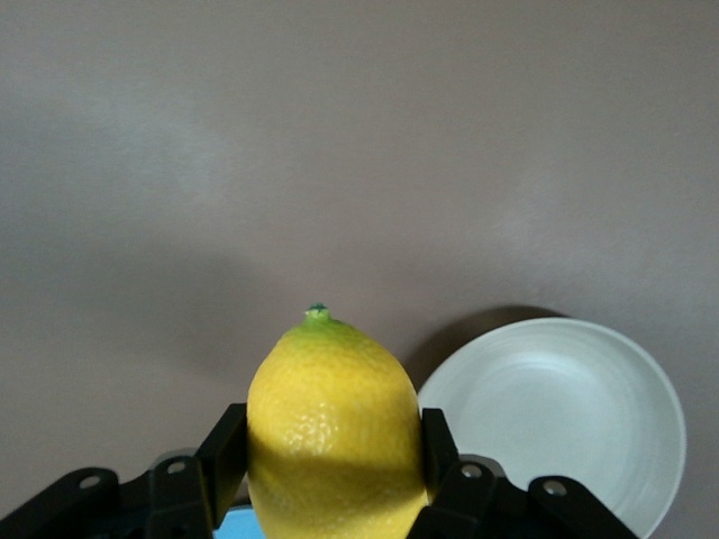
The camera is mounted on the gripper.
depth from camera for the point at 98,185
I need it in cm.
28.3 cm.
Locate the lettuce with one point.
I don't see any lettuce in this image.
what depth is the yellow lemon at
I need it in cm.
13.6 cm.
